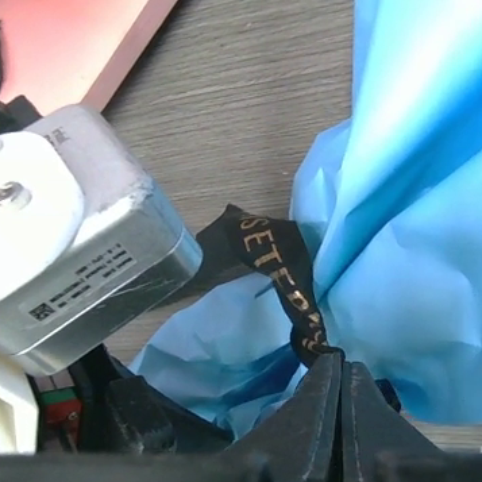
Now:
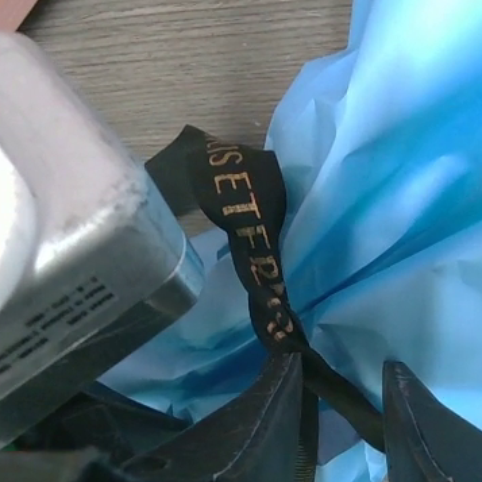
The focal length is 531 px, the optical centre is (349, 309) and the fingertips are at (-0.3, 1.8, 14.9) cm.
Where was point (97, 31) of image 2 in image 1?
[159, 111]
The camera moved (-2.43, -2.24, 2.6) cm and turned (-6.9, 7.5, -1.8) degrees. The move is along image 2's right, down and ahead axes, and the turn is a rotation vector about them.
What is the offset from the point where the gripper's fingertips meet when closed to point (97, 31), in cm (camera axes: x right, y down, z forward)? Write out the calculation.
In image 1: (159, 111)
Lens distortion: small
Corrected for the turn = (159, 111) rotated by (6.9, -7.5, 1.8) degrees = (71, 12)
Parallax in x = 71 − 97 = -26 px
Pixels from centre = 71 − 349 = -278 px
Depth = (focal length × move right − pixels from centre × move ahead) ÷ parallax = (531 × (-2.43) − (-278) × 2.6) ÷ (-26) = (-1290.33 − (-722.8)) ÷ (-26) = -567.53 ÷ (-26) = 21.8 cm
Right of the camera ≈ -10.5 cm
Down from the camera ≈ -11.6 cm
Offset = (right, down, depth) − fingertips = (-10.5, -11.6, 21.8) − (-0.3, 1.8, 14.9) = (-10.2, -13.4, 6.9) cm
Would the fingertips close on that exact spot? no
